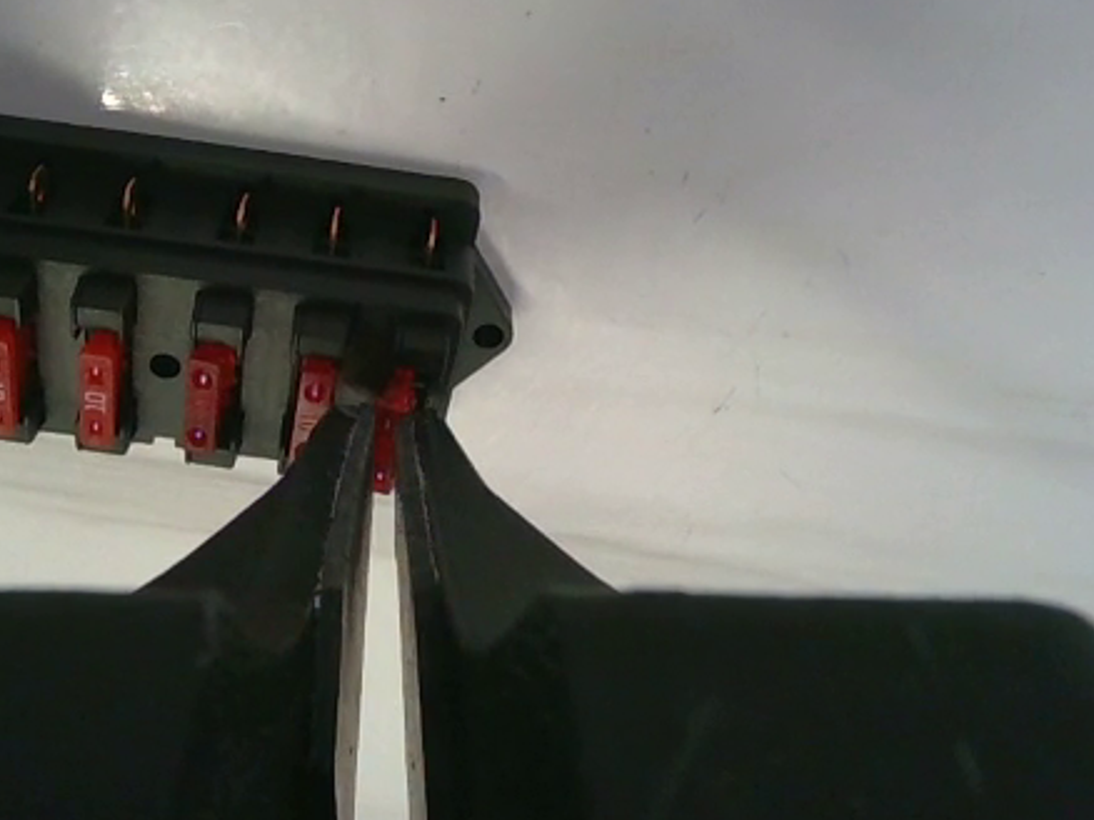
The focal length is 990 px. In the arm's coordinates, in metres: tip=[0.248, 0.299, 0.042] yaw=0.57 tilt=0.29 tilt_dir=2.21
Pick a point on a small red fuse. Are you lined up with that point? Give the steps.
Small red fuse: pixel (213, 363)
Where the gripper would land: (375, 296)
Offset right in the picture ≈ -0.021 m
Offset up in the picture ≈ 0.011 m (as if seen from straight overhead; perspective puts the point's pixel below the landing spot)
Picture right, in the arm's axes = (cos(yaw), sin(yaw)) = (cos(0.57), sin(0.57)) = (0.842, 0.540)
Picture up, in the arm's axes = (-sin(yaw), cos(yaw)) = (-0.540, 0.842)
Move = offset right × picture right + offset up × picture up = -0.021 × (0.842, 0.540) + 0.011 × (-0.540, 0.842) = (-0.024, -0.002) m
Goal = tip + move = (0.248, 0.299) + (-0.024, -0.002) = (0.224, 0.297) m
Length of the move = √((-0.024)² + (-0.002)²) = 0.024 m
Lined up (within 0.02 m)? 0.024 ≥ 0.02, so no
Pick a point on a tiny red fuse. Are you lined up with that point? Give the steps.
Tiny red fuse: pixel (3, 351)
Where the gripper would land: (375, 296)
Offset right in the picture ≈ -0.052 m
Offset up in the picture ≈ 0.014 m (as if seen from straight overhead; perspective puts the point's pixel below the landing spot)
Picture right, in the arm's axes = (cos(yaw), sin(yaw)) = (cos(0.57), sin(0.57)) = (0.842, 0.540)
Picture up, in the arm's axes = (-sin(yaw), cos(yaw)) = (-0.540, 0.842)
Move = offset right × picture right + offset up × picture up = -0.052 × (0.842, 0.540) + 0.014 × (-0.540, 0.842) = (-0.051, -0.016) m
Goal = tip + move = (0.248, 0.299) + (-0.051, -0.016) = (0.197, 0.283) m
Length of the move = √((-0.051)² + (-0.016)²) = 0.053 m
Lined up (within 0.02 m)? 0.053 ≥ 0.02, so no
